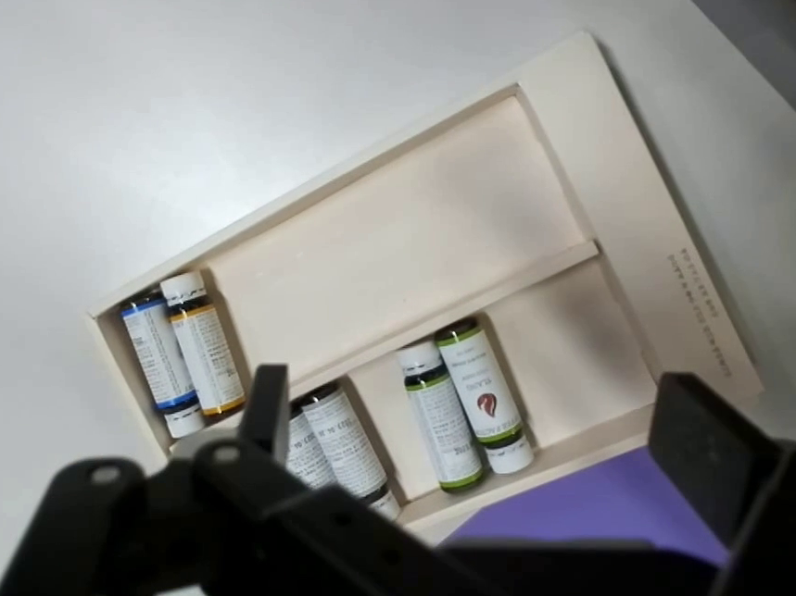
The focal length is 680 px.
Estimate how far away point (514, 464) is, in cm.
33.8
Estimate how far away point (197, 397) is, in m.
0.36
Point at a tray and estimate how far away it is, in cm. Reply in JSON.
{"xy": [613, 165], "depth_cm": 30.3}
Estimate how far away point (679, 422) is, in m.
0.15
